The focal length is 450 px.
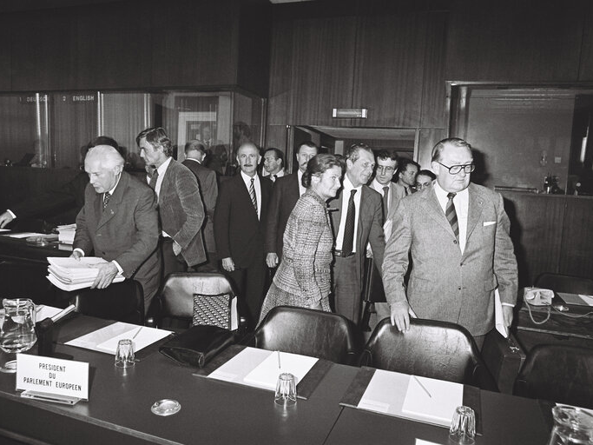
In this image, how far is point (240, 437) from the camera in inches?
50.0

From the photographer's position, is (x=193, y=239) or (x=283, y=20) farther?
(x=283, y=20)

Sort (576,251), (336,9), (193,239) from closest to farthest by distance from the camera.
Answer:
(193,239)
(576,251)
(336,9)

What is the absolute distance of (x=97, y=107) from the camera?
6461mm

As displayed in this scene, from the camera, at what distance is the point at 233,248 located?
13.5 feet

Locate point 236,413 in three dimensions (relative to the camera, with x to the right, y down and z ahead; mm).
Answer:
(-185, 589, 1400)

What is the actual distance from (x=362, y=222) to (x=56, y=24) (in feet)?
18.4

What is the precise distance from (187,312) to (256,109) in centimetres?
397

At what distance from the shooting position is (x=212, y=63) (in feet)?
18.1

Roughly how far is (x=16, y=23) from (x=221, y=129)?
364 centimetres

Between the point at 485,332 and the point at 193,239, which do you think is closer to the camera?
the point at 485,332

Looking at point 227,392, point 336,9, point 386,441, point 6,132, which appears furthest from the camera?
point 6,132

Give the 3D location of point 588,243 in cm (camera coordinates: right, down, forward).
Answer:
(305, 22, 469)

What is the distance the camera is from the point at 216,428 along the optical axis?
1.31 metres

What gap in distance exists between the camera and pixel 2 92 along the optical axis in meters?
6.89

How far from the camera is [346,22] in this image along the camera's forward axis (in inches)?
226

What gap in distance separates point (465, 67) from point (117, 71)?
14.4 feet

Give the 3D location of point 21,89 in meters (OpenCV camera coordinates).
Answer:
(-4.05, -1.96, 6.70)

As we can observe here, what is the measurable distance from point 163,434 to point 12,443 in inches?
26.3

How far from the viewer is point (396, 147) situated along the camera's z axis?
6742mm

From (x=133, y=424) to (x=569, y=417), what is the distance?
1.18 m

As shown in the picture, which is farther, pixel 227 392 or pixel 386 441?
pixel 227 392

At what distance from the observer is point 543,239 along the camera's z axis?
4.81m
